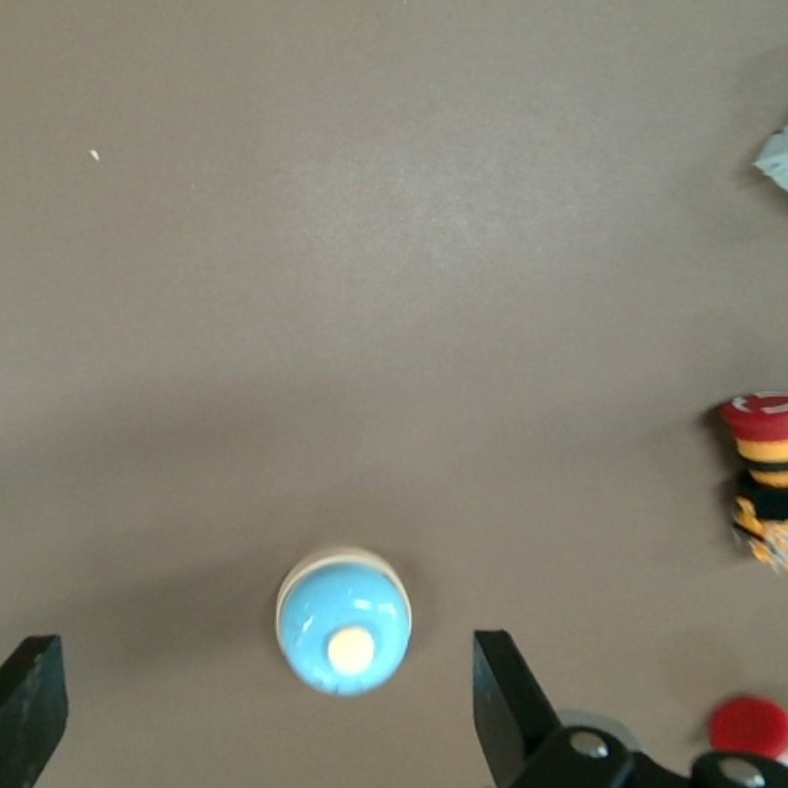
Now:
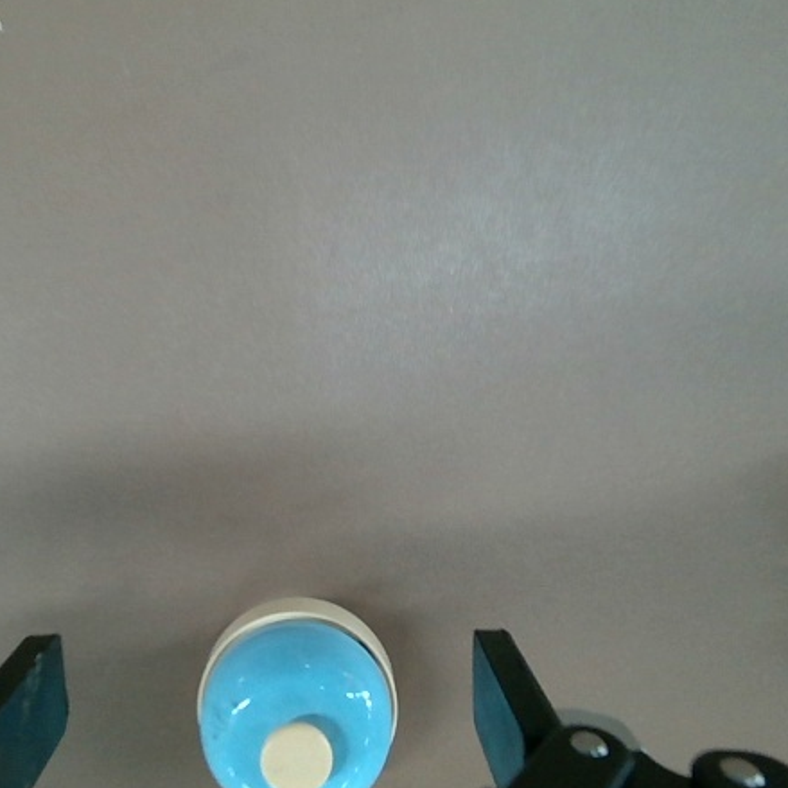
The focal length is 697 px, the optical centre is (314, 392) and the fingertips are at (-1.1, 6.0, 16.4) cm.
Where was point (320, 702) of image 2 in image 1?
[360, 615]
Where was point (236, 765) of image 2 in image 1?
[309, 659]
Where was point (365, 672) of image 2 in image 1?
[387, 594]
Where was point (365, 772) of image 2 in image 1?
[394, 657]
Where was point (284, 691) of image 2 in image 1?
[336, 610]
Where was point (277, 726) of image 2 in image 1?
[334, 631]
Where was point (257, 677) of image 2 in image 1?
[317, 602]
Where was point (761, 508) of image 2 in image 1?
[650, 461]
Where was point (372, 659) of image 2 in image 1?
[391, 585]
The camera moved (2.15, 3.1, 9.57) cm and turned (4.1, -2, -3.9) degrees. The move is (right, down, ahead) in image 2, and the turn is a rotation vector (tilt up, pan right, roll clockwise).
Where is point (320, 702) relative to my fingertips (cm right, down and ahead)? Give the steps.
In image 1: (360, 615)
Lens distortion: small
With the camera's turn undone = (360, 615) rotated by (-4.1, 2, 3.9) degrees = (369, 676)
Parallax in x = 369 - 320 = 49 px
Pixels from centre = 369 - 314 = 55 px
Depth = (focal length * move right - pixels from centre * move ahead) / parallax = (697 * 2.15 - 55 * 9.57) / 49 = (1498.55 - 526.35) / 49 = 972.2 / 49 = 19.8 cm
Right of the camera = (x - centre x) * depth / focal length = (320 - 314) * 19.8 / 697 = 0.2 cm
Down from the camera = (y - centre y) * depth / focal length = (702 - 392) * 19.8 / 697 = 8.8 cm
Offset = (right, down, depth) - fingertips = (0.2, 8.8, 19.8) - (-1.1, 6.0, 16.4) = (1.3, 2.8, 3.4) cm
Is that point where the fingertips would close? no
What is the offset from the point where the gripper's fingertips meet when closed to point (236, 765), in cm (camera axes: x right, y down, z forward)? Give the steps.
In image 1: (309, 659)
Lens distortion: small
With the camera's turn undone = (309, 659) rotated by (-4.1, 2, 3.9) degrees = (313, 718)
Parallax in x = 313 - 236 = 77 px
Pixels from centre = 313 - 314 = -1 px
Depth = (focal length * move right - pixels from centre * move ahead) / parallax = (697 * 2.15 - (-1) * 9.57) / 77 = (1498.55 - (-9.57)) / 77 = 1508.12 / 77 = 19.6 cm
Right of the camera = (x - centre x) * depth / focal length = (236 - 314) * 19.6 / 697 = -2.2 cm
Down from the camera = (y - centre y) * depth / focal length = (765 - 392) * 19.6 / 697 = 10.5 cm
Offset = (right, down, depth) - fingertips = (-2.2, 10.5, 19.6) - (-1.1, 6.0, 16.4) = (-1.1, 4.5, 3.2) cm
Is that point where the fingertips would close? no
